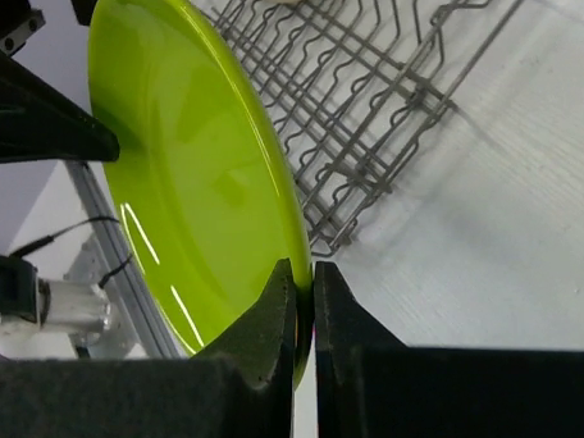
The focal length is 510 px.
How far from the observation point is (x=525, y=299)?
13.17 inches

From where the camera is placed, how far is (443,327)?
36.9 cm

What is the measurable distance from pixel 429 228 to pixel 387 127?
3.86 inches

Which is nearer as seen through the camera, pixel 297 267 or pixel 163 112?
pixel 297 267

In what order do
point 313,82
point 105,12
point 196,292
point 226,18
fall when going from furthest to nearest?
point 226,18 → point 313,82 → point 196,292 → point 105,12

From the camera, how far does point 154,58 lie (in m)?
0.179

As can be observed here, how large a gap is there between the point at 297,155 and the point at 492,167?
19.4 centimetres

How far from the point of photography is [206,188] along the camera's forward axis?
0.195 metres

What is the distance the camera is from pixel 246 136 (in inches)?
6.31

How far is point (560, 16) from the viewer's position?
13.69 inches

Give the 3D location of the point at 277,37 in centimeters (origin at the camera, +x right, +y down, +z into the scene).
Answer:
(-1.6, -19.8, 54.1)

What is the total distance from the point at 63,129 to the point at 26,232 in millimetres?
769

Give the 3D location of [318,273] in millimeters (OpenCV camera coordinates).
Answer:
(7, 14, 129)

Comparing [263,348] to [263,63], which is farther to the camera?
[263,63]

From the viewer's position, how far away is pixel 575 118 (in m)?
0.331

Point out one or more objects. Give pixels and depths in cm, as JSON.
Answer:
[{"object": "dish rack", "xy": [406, 49], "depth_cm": 42.9}]

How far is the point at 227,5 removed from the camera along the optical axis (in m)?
0.613
